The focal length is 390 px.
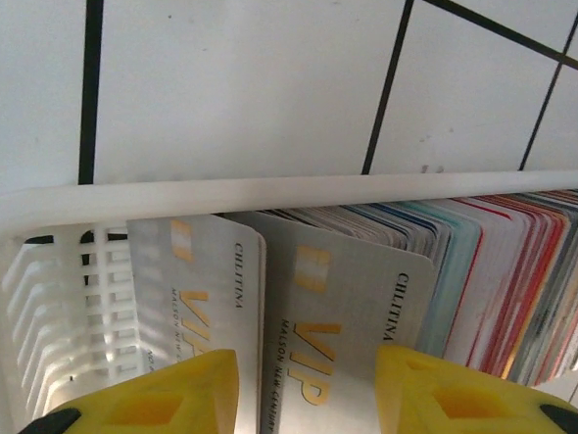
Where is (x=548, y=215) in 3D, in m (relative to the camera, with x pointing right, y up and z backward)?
(0.087, 0.001, -0.127)

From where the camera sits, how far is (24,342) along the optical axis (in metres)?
0.121

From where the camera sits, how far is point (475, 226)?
11.1 cm

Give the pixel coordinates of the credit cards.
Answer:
[346,299]

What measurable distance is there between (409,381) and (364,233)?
0.118 feet

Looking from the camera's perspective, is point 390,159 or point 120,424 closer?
point 120,424

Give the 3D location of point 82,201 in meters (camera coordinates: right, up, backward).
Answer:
(-0.041, 0.003, -0.077)

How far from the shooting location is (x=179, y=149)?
0.401 ft

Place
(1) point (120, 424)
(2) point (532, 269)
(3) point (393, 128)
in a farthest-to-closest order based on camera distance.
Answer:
(3) point (393, 128)
(2) point (532, 269)
(1) point (120, 424)

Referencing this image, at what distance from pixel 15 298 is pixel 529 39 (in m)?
0.225

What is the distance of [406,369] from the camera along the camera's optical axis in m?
0.074

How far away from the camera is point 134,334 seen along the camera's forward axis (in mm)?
137

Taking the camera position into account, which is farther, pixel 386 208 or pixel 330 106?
pixel 330 106

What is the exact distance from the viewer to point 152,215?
84 mm

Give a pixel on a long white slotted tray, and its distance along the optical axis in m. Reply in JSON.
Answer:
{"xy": [277, 193], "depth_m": 0.095}

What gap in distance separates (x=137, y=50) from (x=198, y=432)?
0.098 m

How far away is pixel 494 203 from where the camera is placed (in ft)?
0.429

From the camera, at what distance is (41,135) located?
0.346 feet
